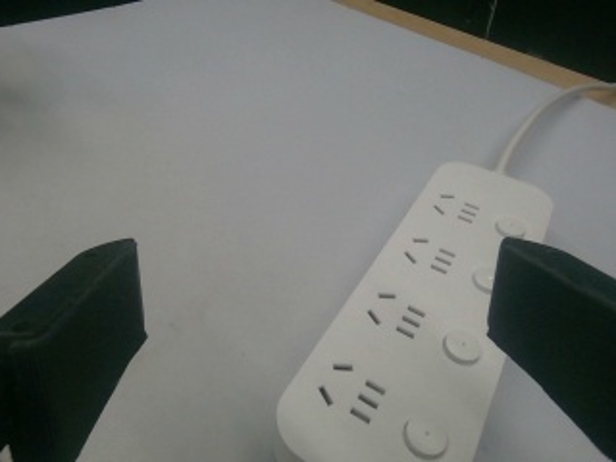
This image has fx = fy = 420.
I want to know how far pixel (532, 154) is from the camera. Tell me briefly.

The camera is 33.6 cm from pixel (532, 154).

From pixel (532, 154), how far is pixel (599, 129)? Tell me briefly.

I'd say 7.8 cm.

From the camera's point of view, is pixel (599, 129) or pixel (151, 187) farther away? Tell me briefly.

Pixel (599, 129) lies farther out.

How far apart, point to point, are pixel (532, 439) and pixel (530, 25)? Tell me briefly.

approx 198.7 cm

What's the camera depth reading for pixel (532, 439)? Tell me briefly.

Approximately 18.4 cm.

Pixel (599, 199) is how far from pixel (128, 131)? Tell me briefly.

Best guess: 35.1 cm.

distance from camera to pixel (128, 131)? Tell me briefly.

Around 33.0 cm.

